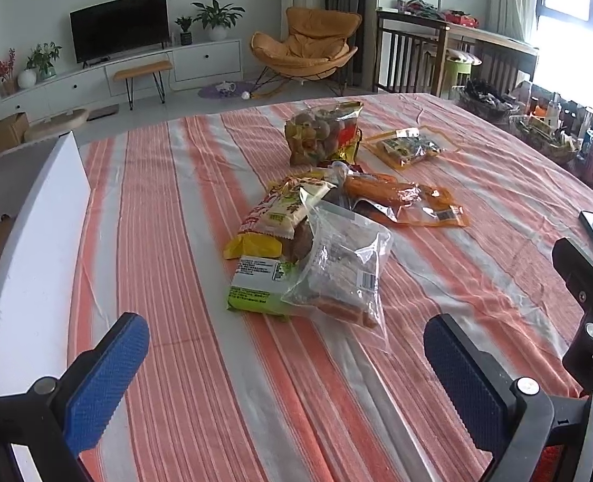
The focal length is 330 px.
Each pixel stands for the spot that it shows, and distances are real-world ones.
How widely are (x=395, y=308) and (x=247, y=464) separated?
180 mm

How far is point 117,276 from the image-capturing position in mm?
300

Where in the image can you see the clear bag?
[341, 277]

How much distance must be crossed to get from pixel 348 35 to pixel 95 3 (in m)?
2.200

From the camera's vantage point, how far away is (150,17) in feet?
6.888

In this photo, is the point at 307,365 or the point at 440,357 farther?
the point at 307,365

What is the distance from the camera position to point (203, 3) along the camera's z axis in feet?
7.279

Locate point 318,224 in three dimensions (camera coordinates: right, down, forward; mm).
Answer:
(20, -15, 294)

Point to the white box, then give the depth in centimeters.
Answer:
[32,261], 20.2 centimeters

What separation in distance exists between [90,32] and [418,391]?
3.163 meters

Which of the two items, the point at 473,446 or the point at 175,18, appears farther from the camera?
the point at 175,18

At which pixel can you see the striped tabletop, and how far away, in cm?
[185, 387], 22.0 cm

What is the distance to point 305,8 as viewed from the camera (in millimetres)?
2168

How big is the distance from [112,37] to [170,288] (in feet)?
9.544

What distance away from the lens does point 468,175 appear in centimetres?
46.8

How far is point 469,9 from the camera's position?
230.3 centimetres

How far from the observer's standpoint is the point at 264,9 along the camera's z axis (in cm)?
243.1

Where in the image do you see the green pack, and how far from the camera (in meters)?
(257,290), 0.276 meters

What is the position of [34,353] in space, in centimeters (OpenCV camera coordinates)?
(-18.8, 8.6, 16.9)

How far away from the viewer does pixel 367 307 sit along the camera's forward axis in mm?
253

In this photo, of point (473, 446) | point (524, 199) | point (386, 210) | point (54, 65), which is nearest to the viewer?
point (473, 446)
